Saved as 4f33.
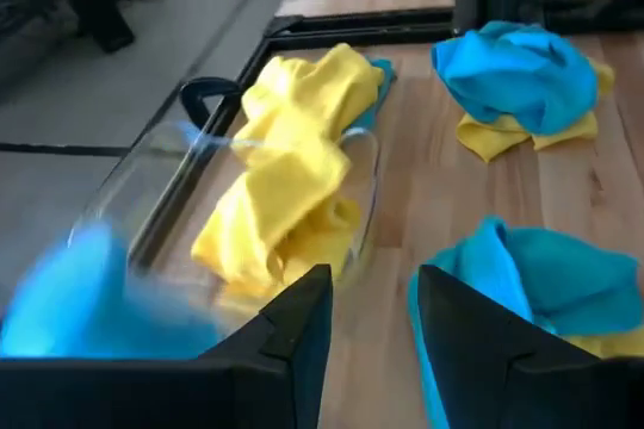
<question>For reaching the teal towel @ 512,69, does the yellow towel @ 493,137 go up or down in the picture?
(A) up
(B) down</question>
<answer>(A) up</answer>
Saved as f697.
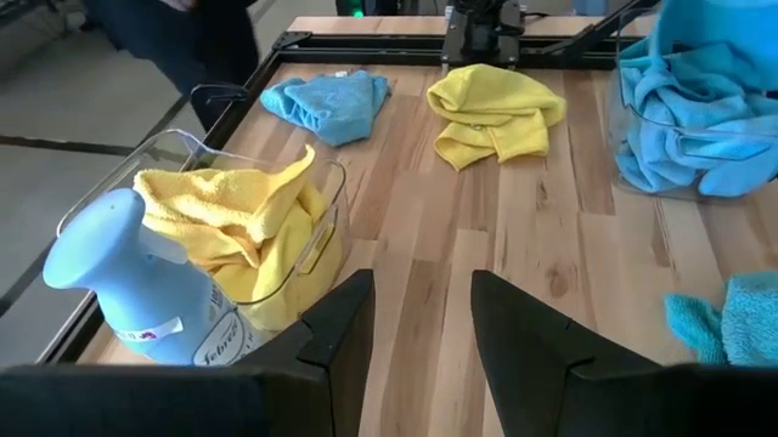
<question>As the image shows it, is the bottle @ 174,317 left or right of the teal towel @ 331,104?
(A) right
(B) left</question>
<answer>(B) left</answer>
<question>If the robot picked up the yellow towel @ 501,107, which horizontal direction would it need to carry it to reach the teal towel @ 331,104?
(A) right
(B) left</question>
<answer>(B) left</answer>
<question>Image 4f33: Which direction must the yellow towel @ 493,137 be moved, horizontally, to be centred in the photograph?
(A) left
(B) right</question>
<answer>(A) left</answer>
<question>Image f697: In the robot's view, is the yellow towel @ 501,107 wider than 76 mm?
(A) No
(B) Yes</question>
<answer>(B) Yes</answer>
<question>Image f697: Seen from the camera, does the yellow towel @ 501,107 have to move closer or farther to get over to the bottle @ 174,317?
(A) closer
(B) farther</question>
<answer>(A) closer</answer>
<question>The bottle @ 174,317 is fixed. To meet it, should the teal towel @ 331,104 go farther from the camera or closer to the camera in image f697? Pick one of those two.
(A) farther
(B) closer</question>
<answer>(B) closer</answer>
